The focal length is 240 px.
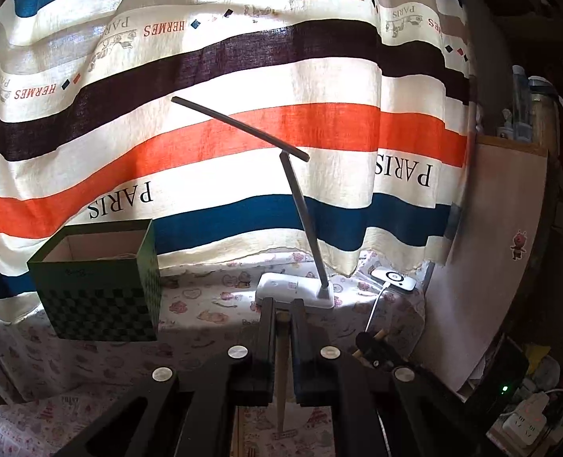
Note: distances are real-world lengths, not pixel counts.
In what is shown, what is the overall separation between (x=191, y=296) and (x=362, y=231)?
0.985ft

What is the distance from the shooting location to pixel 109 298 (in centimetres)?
23.4

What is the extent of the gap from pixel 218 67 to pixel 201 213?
0.790 ft

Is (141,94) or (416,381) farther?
(141,94)

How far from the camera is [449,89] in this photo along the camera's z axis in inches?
12.04

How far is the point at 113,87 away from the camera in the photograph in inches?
8.42

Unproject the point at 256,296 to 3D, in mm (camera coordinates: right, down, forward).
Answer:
(-41, 108, 380)

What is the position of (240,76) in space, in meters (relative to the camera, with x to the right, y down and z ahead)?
(-0.059, -0.227, 0.308)

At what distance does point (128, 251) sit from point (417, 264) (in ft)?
1.585

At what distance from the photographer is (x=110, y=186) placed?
1.041 feet

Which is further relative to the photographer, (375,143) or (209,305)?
(209,305)

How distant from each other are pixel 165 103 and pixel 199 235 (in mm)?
228

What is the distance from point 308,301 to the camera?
37.4 centimetres

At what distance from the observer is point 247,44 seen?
284mm

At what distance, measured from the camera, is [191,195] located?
379mm

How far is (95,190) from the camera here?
11.39 inches

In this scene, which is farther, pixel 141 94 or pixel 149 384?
pixel 141 94

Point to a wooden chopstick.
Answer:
(281, 378)
